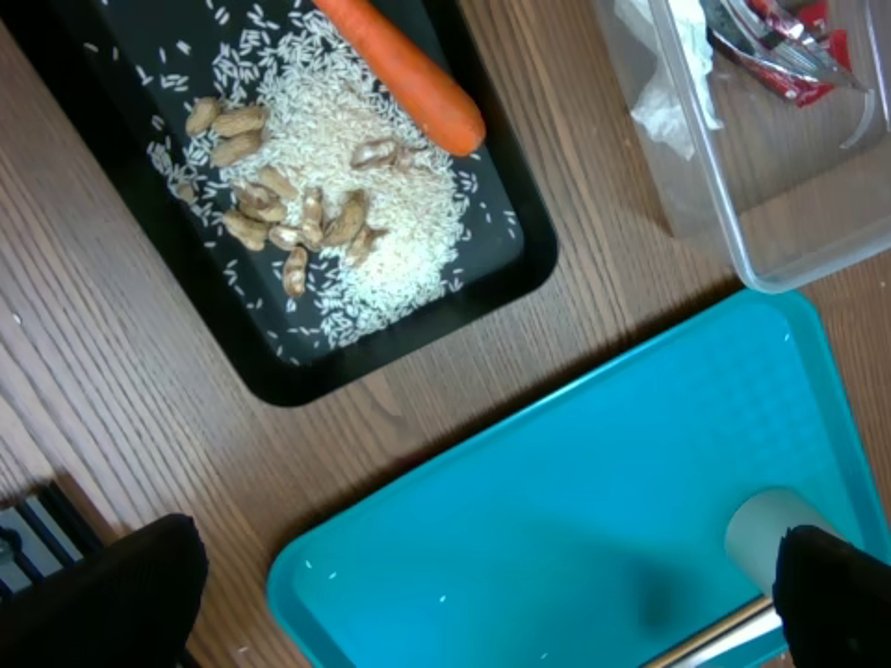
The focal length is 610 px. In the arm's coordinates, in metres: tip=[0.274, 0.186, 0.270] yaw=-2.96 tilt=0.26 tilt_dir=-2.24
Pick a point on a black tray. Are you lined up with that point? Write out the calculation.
Black tray: pixel (88, 39)
Where the gripper would land: (399, 265)
Error right in the picture ≈ -0.149 m
Error up in the picture ≈ 0.116 m
Picture right, in the arm's axes = (cos(yaw), sin(yaw)) = (cos(-2.96), sin(-2.96)) = (-0.984, -0.181)
Picture up, in the arm's axes = (-sin(yaw), cos(yaw)) = (0.181, -0.984)
Move = error right · picture right + error up · picture up = -0.149 · (-0.984, -0.181) + 0.116 · (0.181, -0.984) = (0.168, -0.087) m
New position = tip + move = (0.274, 0.186) + (0.168, -0.087) = (0.442, 0.099) m
Length of the move = √(0.168² + (-0.087)²) = 0.189 m
Lined up (within 0.02 m)? 0.189 ≥ 0.02, so no
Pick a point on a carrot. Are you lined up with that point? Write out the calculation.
Carrot: pixel (435, 101)
Where the gripper would land: (399, 265)
Error right in the picture ≈ 0.019 m
Error up in the picture ≈ 0.088 m
Picture right, in the arm's axes = (cos(yaw), sin(yaw)) = (cos(-2.96), sin(-2.96)) = (-0.984, -0.181)
Picture up, in the arm's axes = (-sin(yaw), cos(yaw)) = (0.181, -0.984)
Move = error right · picture right + error up · picture up = 0.019 · (-0.984, -0.181) + 0.088 · (0.181, -0.984) = (-0.003, -0.090) m
New position = tip + move = (0.274, 0.186) + (-0.003, -0.090) = (0.271, 0.096) m
Length of the move = √((-0.003)² + (-0.090)²) = 0.090 m
Lined up (within 0.02 m)? 0.090 ≥ 0.02, so no
